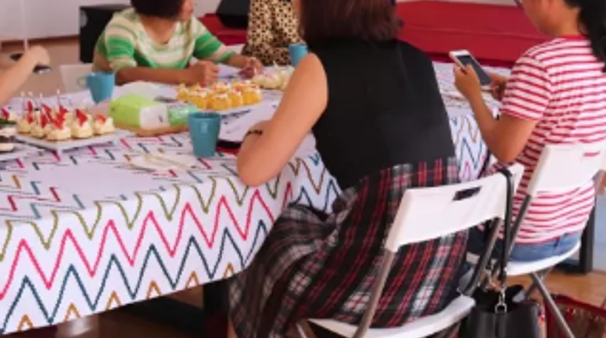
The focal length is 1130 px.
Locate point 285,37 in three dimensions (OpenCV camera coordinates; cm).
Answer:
(-7, -56, 478)

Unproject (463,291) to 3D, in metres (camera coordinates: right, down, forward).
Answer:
(0.41, 0.31, 2.92)

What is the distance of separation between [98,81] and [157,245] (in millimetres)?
1038

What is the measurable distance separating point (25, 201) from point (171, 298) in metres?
1.64

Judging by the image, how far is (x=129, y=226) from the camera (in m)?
2.46

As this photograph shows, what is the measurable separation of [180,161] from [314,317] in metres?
0.51

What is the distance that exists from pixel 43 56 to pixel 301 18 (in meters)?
1.11

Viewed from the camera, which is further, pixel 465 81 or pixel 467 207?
pixel 465 81

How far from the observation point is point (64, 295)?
2.38m

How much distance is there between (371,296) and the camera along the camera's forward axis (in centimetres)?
252

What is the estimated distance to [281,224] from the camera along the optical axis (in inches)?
112

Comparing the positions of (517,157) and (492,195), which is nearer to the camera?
(492,195)

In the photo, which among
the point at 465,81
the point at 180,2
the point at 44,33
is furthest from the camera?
the point at 44,33

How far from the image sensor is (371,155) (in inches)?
103

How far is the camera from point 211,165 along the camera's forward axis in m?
2.78

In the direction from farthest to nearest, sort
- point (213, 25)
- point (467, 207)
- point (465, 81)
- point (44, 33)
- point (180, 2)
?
point (44, 33) → point (213, 25) → point (180, 2) → point (465, 81) → point (467, 207)

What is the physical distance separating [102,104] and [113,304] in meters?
1.10

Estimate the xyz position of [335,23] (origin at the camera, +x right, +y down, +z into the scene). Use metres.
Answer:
(0.08, -0.34, 2.66)

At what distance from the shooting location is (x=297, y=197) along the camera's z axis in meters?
2.93

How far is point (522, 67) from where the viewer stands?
3.08 meters

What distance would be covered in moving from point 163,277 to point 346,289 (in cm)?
43

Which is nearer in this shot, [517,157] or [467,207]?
[467,207]

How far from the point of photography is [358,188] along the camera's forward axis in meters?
2.63
